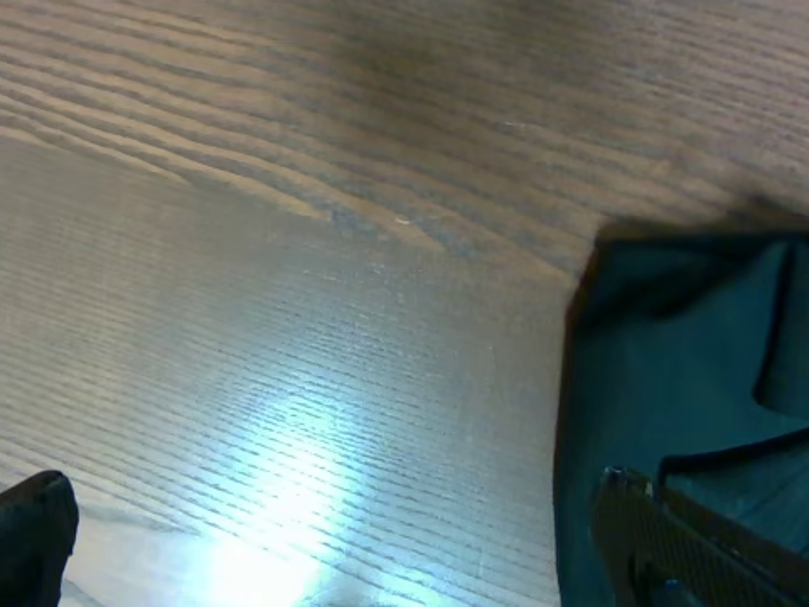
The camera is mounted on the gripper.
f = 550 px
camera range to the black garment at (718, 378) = 25 centimeters.
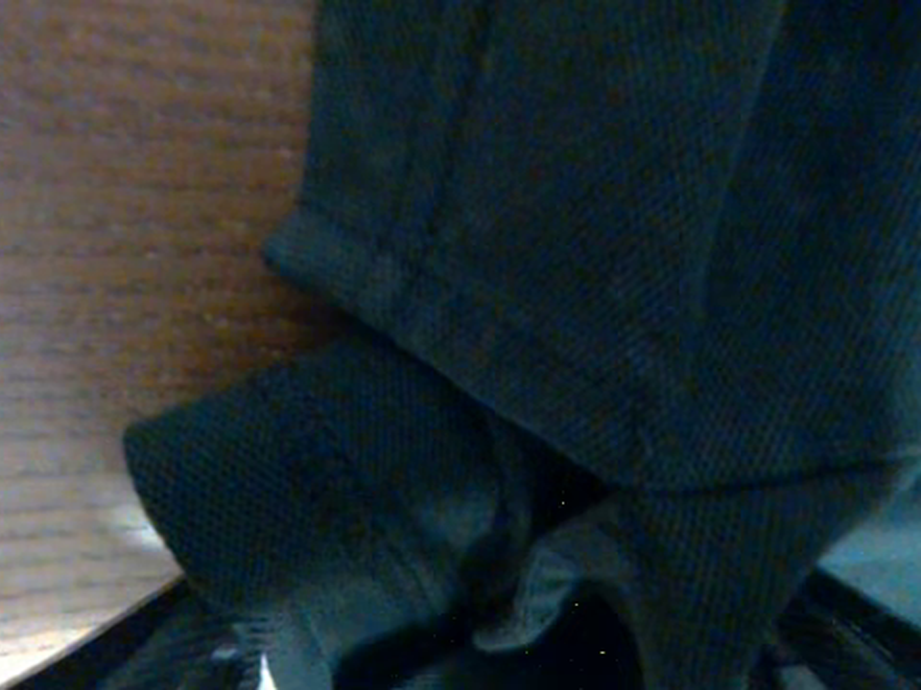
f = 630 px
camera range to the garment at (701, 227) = 6 centimeters.
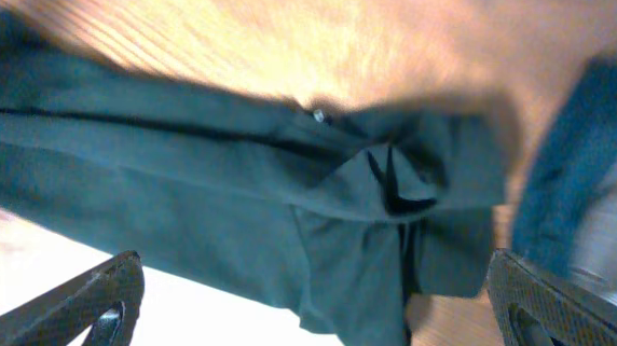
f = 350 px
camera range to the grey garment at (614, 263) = 21 centimeters.
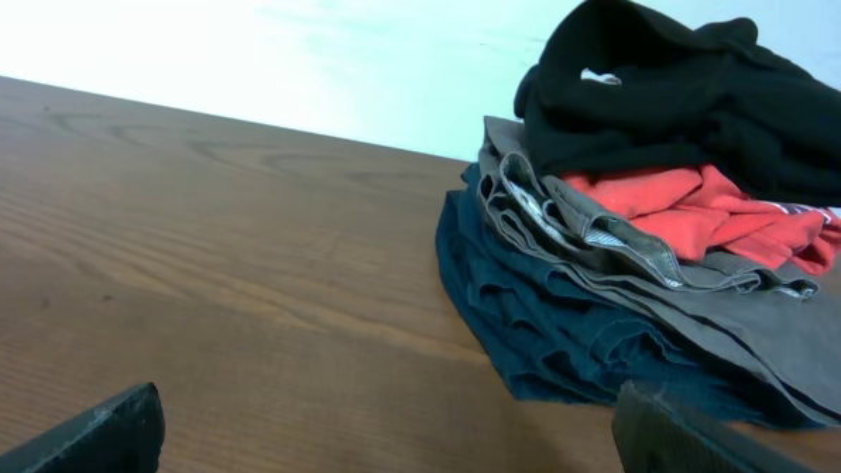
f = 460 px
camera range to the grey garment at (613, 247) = 27 centimeters.
